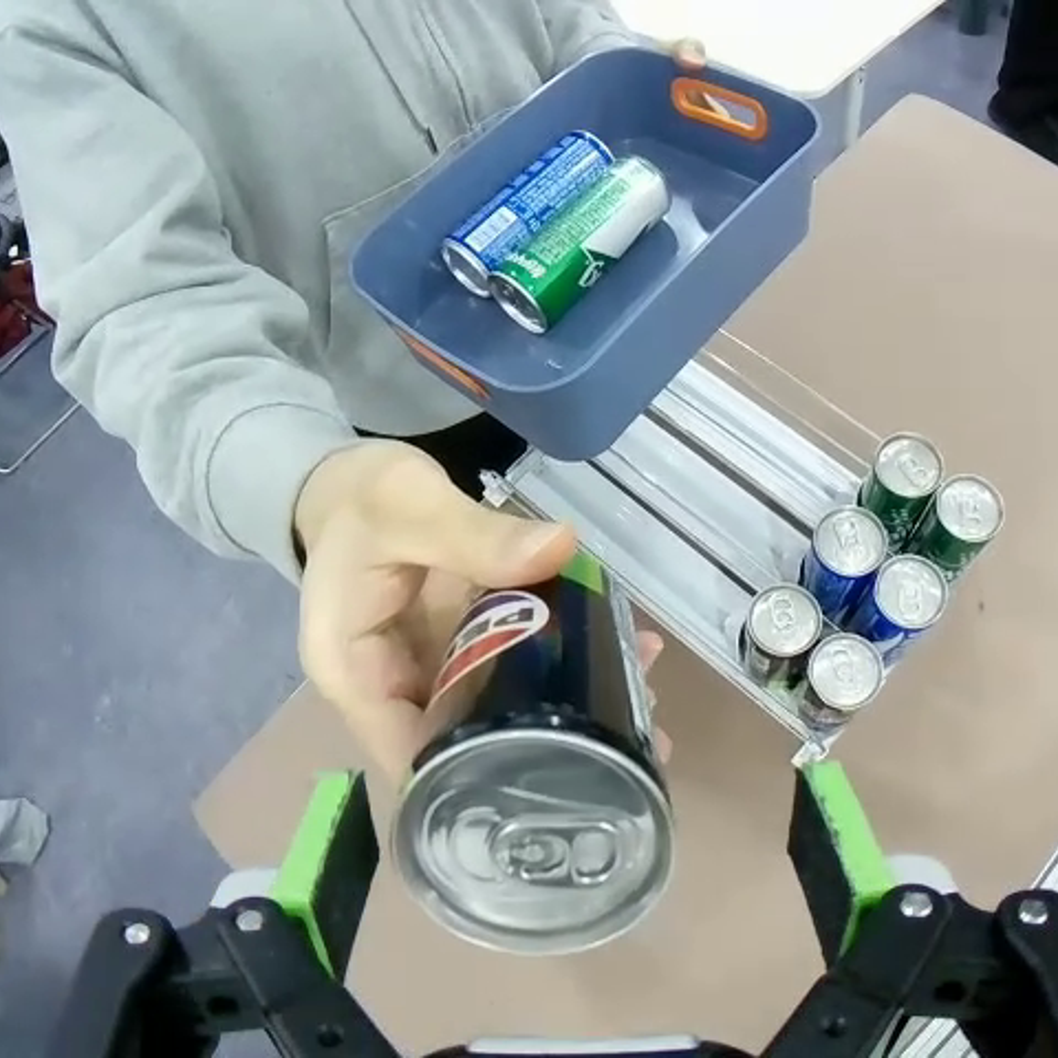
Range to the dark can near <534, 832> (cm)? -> 15.5 centimeters or so.
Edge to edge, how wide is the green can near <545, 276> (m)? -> About 0.049 meters, judging by the image.
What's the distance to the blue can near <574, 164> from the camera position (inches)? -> It's 19.8 inches away.
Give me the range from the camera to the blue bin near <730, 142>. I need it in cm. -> Estimated at 50.9 centimeters.
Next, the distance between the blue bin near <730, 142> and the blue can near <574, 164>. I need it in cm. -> About 11.4 centimeters apart.
